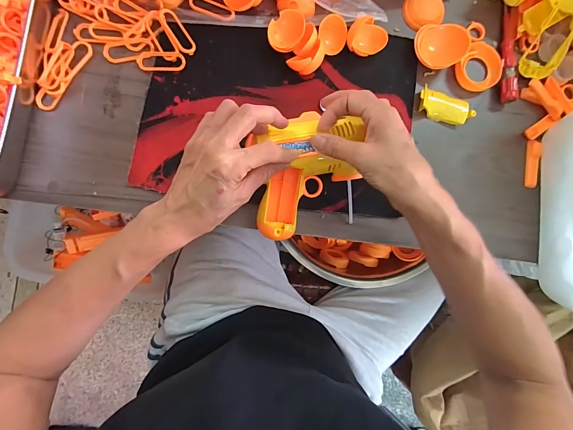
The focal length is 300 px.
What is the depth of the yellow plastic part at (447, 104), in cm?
38.0
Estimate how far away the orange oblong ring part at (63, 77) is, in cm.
33.8
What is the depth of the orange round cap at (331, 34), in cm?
36.3
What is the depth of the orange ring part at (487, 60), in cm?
38.7
